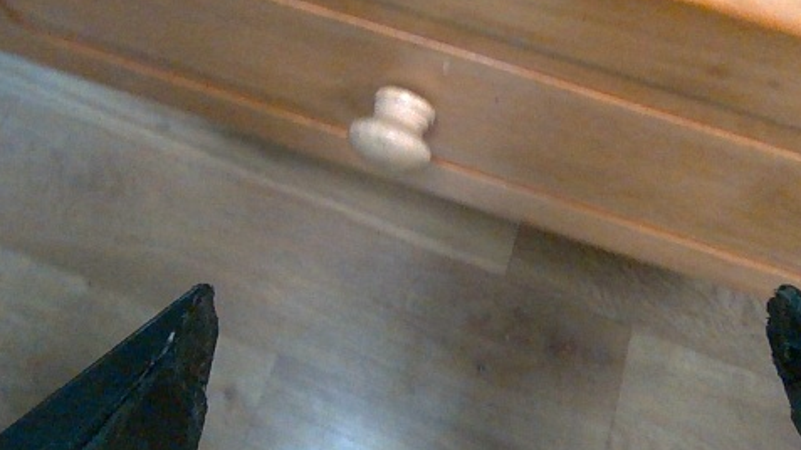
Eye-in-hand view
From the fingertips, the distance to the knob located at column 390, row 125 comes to 9.5 cm.
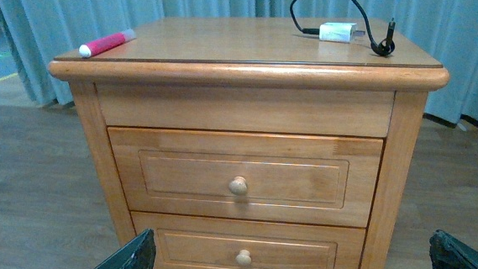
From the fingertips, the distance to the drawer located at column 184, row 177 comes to 41.7 cm.
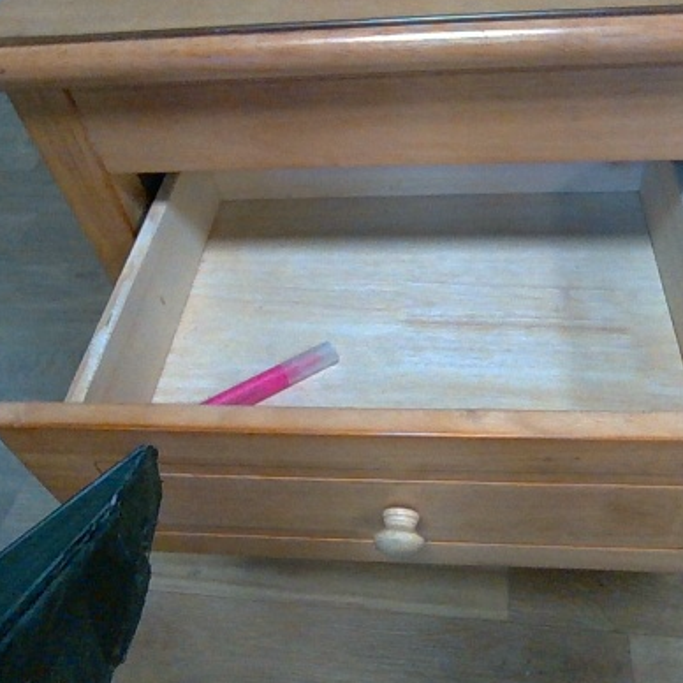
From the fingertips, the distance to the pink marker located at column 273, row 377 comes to 34.3 cm.
